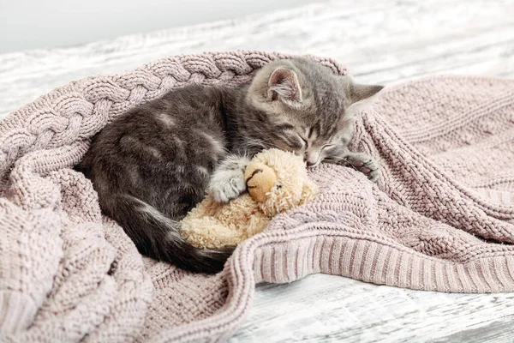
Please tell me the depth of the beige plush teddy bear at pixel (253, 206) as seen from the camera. 0.522 meters
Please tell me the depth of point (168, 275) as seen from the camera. 0.498 meters
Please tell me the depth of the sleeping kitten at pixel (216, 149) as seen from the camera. 0.558 meters
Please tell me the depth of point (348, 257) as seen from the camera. 0.495 meters
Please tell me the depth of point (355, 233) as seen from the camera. 0.499 meters
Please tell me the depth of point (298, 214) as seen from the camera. 0.496 meters
